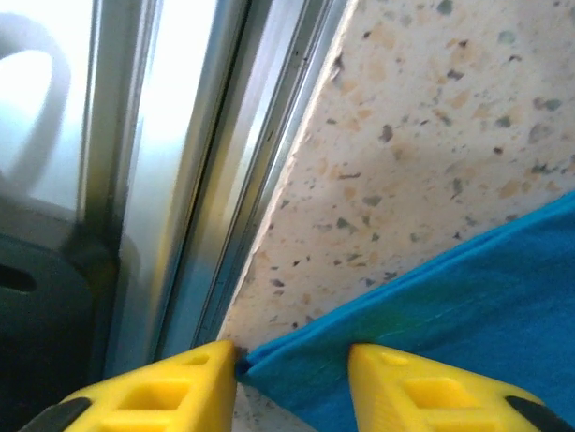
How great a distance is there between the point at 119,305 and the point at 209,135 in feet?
0.161

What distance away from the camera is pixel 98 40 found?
2.40 inches

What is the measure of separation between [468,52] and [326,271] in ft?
0.153

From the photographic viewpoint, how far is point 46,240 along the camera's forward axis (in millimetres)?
74

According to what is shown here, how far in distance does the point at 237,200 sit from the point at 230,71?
0.084 feet

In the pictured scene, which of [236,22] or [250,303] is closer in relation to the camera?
[236,22]

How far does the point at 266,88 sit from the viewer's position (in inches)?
2.67

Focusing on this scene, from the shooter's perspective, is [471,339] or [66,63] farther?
[471,339]

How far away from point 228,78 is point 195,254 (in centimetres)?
4.1

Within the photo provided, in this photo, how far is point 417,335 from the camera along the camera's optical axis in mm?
86

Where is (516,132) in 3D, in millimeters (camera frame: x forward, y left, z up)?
(62, -39, 14)

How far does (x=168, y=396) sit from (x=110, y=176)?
0.045 meters

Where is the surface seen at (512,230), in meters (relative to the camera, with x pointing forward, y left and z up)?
(0.070, -0.044, -0.003)

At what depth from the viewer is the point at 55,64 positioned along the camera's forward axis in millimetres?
63

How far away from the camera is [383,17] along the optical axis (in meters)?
0.055

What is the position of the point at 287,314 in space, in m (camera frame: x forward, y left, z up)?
(0.083, 0.000, -0.022)

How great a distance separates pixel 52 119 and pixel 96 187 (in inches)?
0.58

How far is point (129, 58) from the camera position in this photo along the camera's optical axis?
62 millimetres

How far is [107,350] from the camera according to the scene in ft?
0.316

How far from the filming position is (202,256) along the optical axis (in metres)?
0.086

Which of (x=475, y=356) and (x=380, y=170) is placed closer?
(x=380, y=170)
